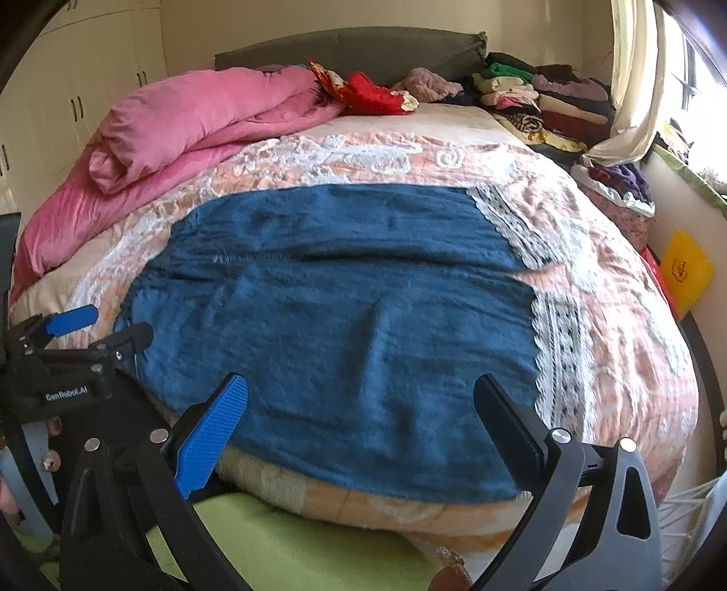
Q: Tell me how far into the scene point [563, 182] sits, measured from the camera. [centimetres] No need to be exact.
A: around 48 cm
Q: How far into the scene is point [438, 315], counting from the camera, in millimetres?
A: around 238 mm
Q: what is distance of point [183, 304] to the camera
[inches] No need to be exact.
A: around 10 in
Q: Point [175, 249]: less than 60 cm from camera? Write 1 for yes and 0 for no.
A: 1
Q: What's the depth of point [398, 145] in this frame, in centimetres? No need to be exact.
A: around 58 cm
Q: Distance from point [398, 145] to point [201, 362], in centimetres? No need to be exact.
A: around 60 cm
